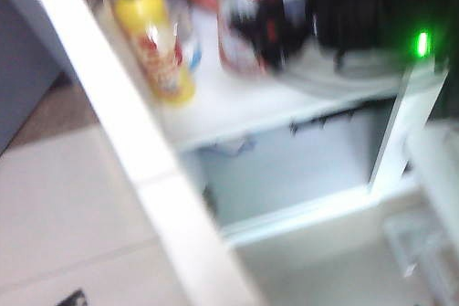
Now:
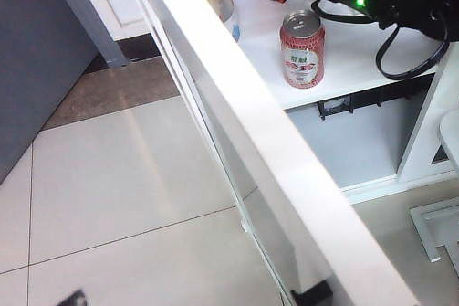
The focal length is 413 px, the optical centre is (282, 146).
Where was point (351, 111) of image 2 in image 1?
[322, 128]
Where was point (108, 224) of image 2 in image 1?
[74, 248]
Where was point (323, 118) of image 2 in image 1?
[294, 134]
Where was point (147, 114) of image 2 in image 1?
hidden
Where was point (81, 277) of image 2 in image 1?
[47, 305]
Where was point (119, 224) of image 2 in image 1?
[86, 248]
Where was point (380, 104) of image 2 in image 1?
[350, 117]
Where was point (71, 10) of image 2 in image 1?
[33, 28]
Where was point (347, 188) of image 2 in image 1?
[319, 203]
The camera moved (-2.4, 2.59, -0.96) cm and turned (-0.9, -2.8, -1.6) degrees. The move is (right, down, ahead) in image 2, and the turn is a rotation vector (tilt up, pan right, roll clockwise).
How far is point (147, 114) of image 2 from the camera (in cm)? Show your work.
In image 1: hidden, so can't triangulate
Depth ≈ 133.3 cm
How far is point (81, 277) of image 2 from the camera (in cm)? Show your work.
In image 1: (47, 305)
Lens distortion: small
Corrected for the turn = (47, 305) rotated by (0.9, 2.8, 1.6) degrees = (70, 287)
Disparity in x = 70 - 81 = -11 px
Pixels from centre = 70 - 282 = -212 px
Depth = (focal length * move right - pixels from centre * move ahead) / disparity = (413 * (-2.4) - (-212) * (-0.96)) / (-11) = (-991.2 - 203.52) / (-11) = -1194.72 / (-11) = 108.6 cm
